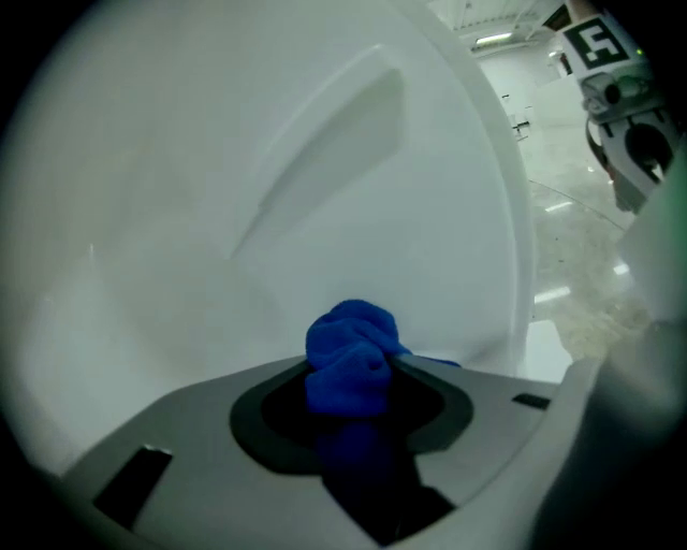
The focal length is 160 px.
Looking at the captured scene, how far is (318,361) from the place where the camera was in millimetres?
76

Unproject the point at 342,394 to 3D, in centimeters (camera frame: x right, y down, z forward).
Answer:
(-0.1, 5.3, 6.1)

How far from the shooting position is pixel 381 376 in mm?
66

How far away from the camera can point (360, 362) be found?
6.5 cm

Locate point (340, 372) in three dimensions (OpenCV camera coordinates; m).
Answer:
(-0.002, 0.043, 0.064)

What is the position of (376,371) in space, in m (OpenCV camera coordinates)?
(0.014, 0.044, 0.067)

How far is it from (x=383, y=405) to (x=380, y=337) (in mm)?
35

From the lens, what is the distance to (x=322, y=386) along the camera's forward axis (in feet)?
0.208

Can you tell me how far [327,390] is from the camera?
0.062 meters

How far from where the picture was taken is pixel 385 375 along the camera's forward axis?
0.067 metres

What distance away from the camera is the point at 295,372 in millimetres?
67

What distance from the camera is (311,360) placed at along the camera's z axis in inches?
3.05

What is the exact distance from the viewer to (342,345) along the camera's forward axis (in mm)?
78

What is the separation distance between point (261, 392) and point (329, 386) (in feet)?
0.094
